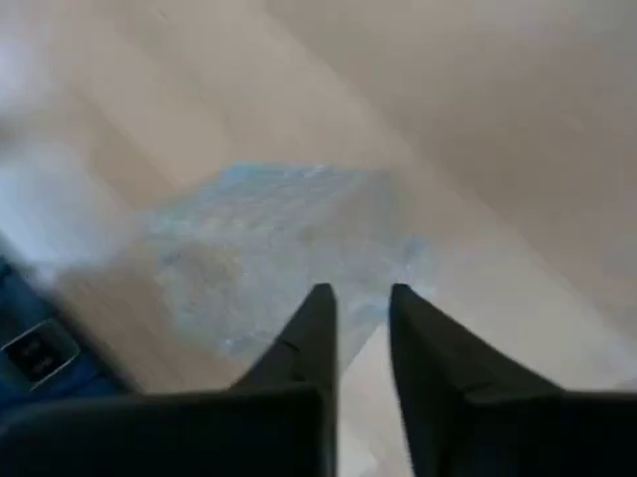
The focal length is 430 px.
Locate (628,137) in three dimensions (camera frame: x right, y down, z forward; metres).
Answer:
(0.077, -0.025, 0.105)

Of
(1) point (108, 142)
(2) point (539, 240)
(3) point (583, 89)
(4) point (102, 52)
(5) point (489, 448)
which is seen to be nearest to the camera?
(5) point (489, 448)

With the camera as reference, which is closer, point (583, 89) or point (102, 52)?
point (583, 89)

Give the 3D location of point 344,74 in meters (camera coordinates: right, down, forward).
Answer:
(0.008, -0.052, 0.138)

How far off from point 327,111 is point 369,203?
35 millimetres

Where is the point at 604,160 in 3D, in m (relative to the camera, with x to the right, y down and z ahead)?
(0.074, -0.020, 0.110)

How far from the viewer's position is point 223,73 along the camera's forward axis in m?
0.164

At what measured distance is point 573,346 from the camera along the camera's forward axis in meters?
0.138

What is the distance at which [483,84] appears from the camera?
11.7 cm

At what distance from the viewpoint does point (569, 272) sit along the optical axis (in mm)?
128

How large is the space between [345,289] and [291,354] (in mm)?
102

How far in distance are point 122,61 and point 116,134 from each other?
0.134ft

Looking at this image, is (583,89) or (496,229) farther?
(496,229)

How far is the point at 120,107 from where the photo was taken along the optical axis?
20.8 cm

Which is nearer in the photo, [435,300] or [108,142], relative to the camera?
[435,300]

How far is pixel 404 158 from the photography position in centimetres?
14.0

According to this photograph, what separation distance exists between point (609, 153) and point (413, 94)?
0.179 feet

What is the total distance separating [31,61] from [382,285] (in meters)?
0.221

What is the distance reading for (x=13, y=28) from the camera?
0.225 m

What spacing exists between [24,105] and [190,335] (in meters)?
0.169

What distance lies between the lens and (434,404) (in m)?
0.070

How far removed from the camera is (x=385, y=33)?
4.92 inches

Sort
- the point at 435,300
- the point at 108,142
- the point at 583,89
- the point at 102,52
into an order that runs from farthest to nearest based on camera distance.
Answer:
the point at 108,142 > the point at 102,52 > the point at 435,300 > the point at 583,89
